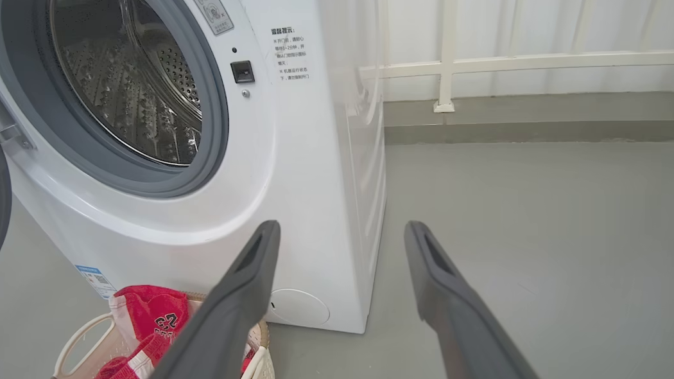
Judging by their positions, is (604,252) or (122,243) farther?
(604,252)

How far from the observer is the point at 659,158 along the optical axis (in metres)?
0.93

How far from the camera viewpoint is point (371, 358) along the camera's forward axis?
534mm

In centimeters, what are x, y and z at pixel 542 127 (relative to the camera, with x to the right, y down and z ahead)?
(68.6, -20.7, 106.0)

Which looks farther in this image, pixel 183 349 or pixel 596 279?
pixel 596 279

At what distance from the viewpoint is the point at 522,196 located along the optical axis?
866mm

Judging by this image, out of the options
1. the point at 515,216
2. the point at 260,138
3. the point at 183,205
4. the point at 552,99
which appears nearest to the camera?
the point at 260,138

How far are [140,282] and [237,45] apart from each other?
1.696ft

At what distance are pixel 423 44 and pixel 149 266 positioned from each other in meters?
1.12

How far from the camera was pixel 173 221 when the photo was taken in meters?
0.50

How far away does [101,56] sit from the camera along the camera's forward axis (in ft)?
2.12

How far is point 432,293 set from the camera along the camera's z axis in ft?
0.27

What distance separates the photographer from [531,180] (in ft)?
3.02

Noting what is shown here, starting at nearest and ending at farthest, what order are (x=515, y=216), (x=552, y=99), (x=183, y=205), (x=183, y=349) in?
(x=183, y=349), (x=183, y=205), (x=515, y=216), (x=552, y=99)

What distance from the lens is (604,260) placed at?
0.64m

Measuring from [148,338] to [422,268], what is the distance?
0.50 meters

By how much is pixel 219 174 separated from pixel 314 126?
17.2 cm

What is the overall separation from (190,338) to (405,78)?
1.34 meters

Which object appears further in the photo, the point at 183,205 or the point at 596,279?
the point at 596,279

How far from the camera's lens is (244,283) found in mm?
78

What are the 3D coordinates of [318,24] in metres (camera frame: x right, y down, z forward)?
(-0.017, -0.147, 0.287)

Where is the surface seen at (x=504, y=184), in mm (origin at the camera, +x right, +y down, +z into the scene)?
(488, -15, 922)
